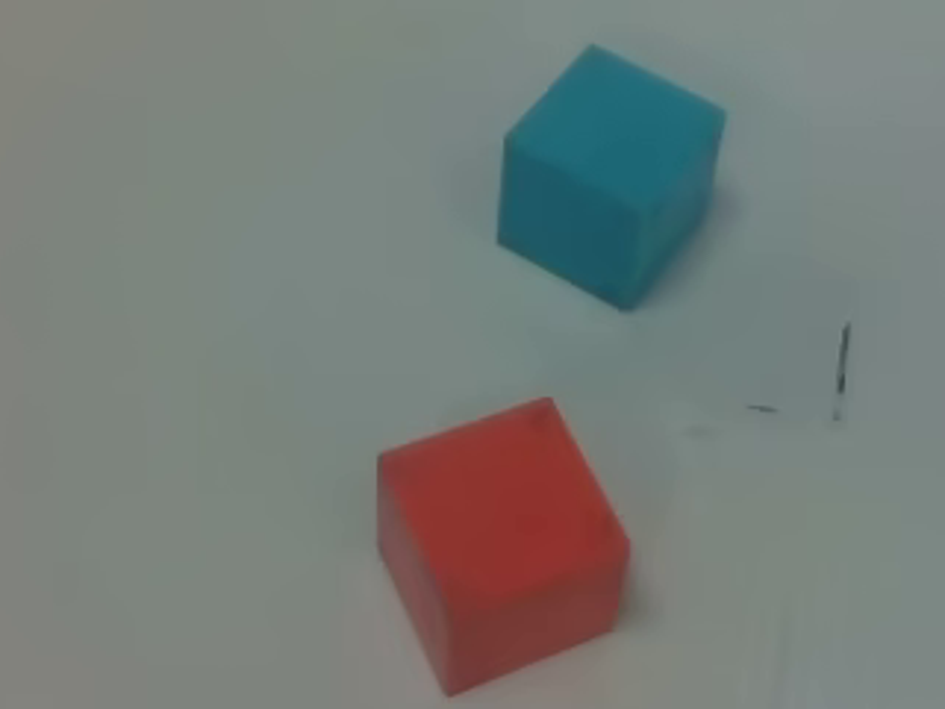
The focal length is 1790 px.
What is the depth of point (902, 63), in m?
0.501
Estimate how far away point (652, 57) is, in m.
0.495
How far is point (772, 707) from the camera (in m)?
0.377
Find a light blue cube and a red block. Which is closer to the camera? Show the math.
Light blue cube: at (613, 157), depth ~ 41.6 cm
Red block: at (501, 533), depth ~ 35.4 cm
Comparison: 35.4 < 41.6
Closer to the camera: red block
